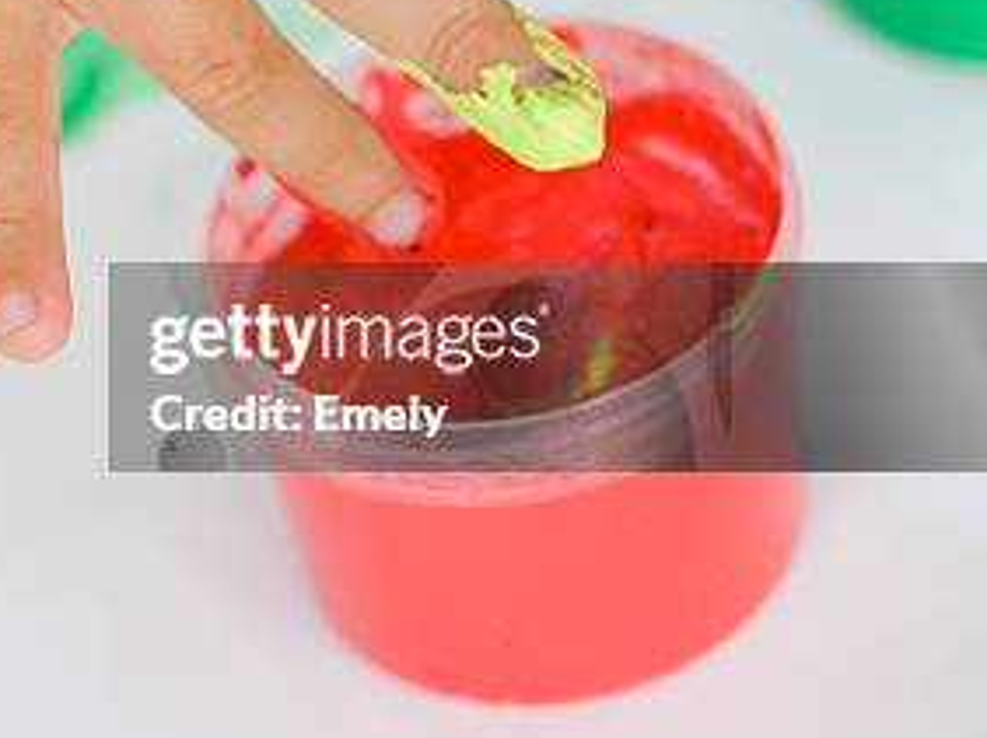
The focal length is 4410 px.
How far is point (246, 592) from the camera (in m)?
0.504
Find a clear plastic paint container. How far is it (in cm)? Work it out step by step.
Location: (558, 480)
Edges: (516, 697), (628, 33)
Span in pixels = √((628 − 516)² + (697 − 33)²) = 673 px
Actual span ≈ 7.3 cm
Distance from the camera = focal length × actual span / span in pixels = 4410 × 7.3 / 673 = 47.8 cm
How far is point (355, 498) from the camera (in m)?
0.472
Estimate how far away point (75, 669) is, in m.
0.498
